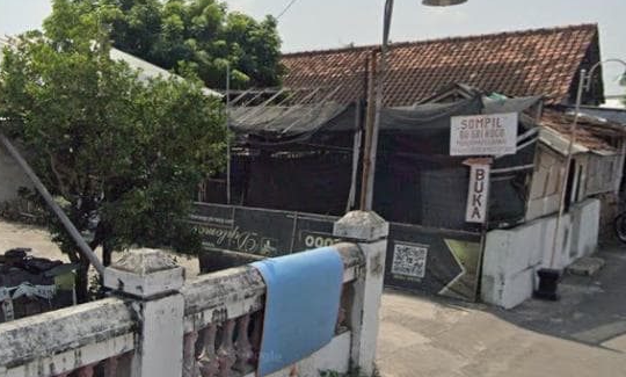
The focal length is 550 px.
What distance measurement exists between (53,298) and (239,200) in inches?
226

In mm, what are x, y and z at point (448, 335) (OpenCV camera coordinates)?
(1782, 1946, 7276)

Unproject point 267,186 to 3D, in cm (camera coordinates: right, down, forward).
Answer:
(-92, -5, 1091)

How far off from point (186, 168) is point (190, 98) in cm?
82

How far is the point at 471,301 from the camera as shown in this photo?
863 cm

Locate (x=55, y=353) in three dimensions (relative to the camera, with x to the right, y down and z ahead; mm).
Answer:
(-1328, 848, 2790)

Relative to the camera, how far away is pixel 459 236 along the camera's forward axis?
28.6 ft

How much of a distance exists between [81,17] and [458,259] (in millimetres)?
6324

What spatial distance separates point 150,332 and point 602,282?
1001 centimetres

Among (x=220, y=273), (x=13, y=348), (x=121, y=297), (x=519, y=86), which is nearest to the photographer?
(x=13, y=348)

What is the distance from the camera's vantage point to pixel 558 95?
15.0m

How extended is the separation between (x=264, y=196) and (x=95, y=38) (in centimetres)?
544

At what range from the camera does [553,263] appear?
10449 mm

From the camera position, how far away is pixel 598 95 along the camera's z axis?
20.5 metres

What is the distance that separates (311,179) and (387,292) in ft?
8.60

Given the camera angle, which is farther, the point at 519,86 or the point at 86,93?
the point at 519,86

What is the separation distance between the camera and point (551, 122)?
12378 mm

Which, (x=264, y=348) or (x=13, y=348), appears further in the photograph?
(x=264, y=348)

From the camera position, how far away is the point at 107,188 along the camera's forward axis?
633 centimetres

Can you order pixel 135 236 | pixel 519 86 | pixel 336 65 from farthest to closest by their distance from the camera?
pixel 336 65 → pixel 519 86 → pixel 135 236

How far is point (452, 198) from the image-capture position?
8.90m

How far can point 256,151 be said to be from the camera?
10828 mm

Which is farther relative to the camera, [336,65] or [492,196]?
[336,65]
